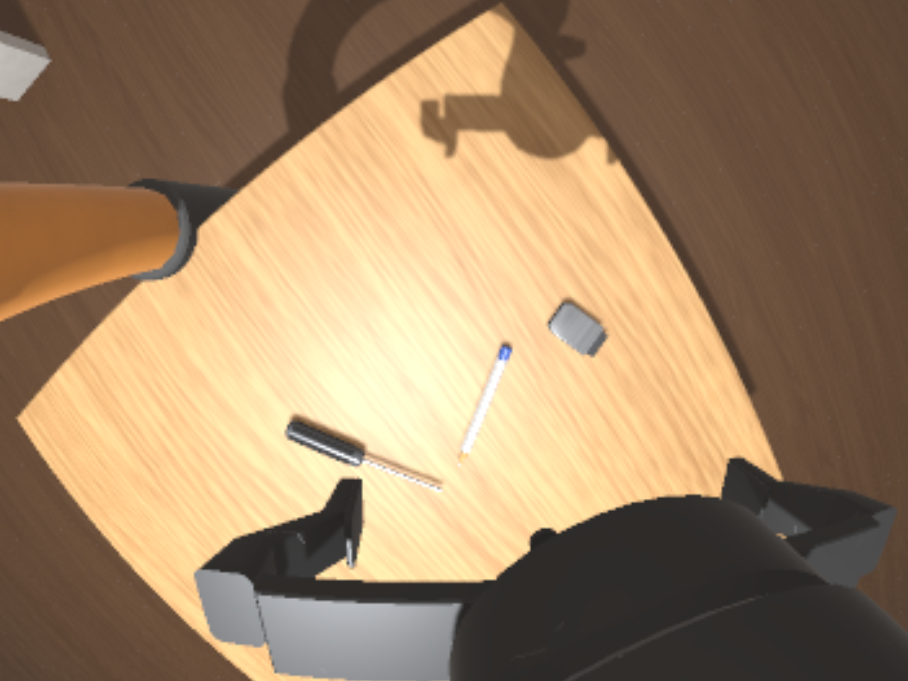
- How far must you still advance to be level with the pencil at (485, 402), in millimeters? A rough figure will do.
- 289 mm
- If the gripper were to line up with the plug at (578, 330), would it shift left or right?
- right
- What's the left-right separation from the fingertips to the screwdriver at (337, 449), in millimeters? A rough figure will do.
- left: 112 mm
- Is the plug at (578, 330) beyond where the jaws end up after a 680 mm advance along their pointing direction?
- no
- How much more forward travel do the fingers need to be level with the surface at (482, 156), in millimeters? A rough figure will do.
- 295 mm
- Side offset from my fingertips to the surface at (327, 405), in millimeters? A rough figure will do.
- left: 122 mm
